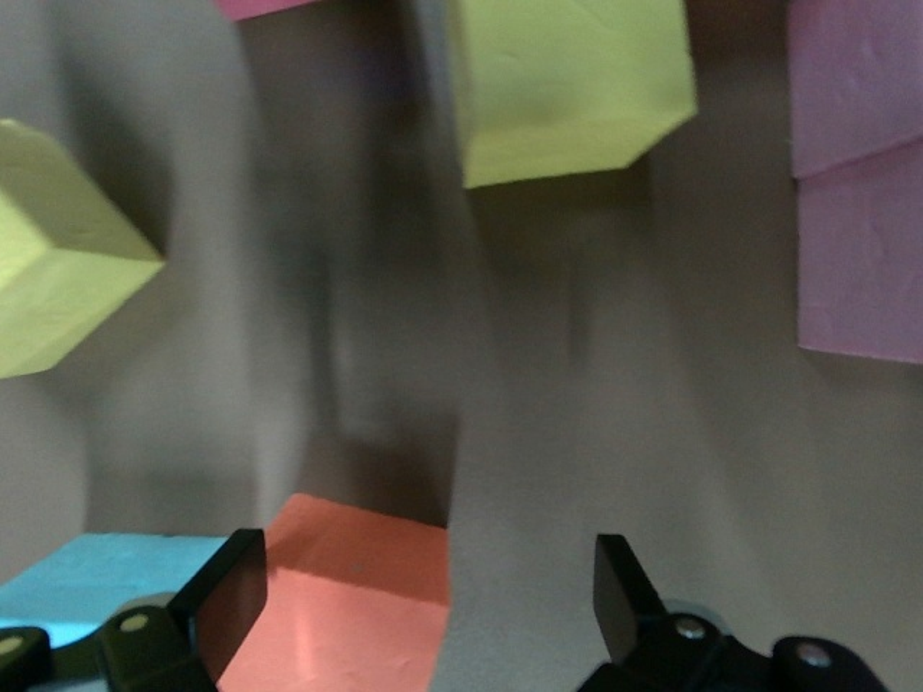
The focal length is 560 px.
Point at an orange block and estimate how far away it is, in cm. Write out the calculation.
Location: (354, 620)
Opposite edges: (269, 594), (441, 637)
Size in pixels = √((441 − 269)² + (637 − 594)²) = 177 px
Physical size ≈ 4.9 cm
Distance = focal length × physical size / size in pixels = 560 × 4.9 / 177 = 15.5 cm
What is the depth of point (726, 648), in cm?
10.1
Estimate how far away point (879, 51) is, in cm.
16.6
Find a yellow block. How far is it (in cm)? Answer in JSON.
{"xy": [75, 258], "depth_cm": 15.1}
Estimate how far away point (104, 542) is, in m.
0.200
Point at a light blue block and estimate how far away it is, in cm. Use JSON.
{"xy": [68, 591], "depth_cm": 16.4}
